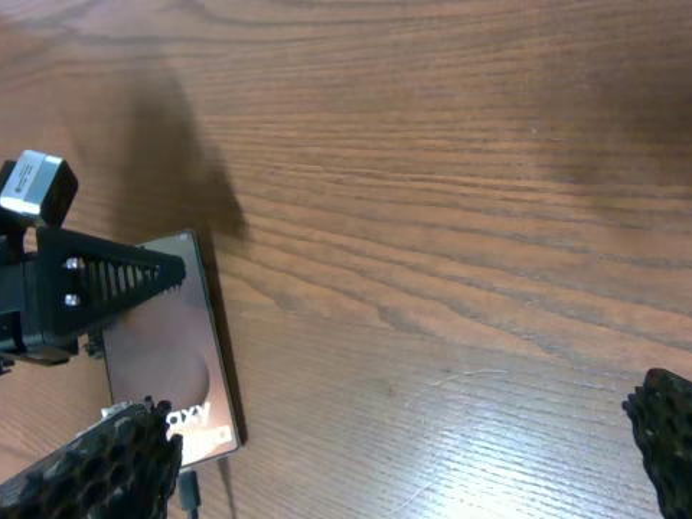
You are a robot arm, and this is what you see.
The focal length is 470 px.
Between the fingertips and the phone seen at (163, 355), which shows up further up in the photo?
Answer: the phone seen at (163, 355)
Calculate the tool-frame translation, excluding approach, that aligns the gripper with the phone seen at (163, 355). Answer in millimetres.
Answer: 158 millimetres to the left, 129 millimetres down
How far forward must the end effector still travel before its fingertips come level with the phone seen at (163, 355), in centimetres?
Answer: 19.8 centimetres
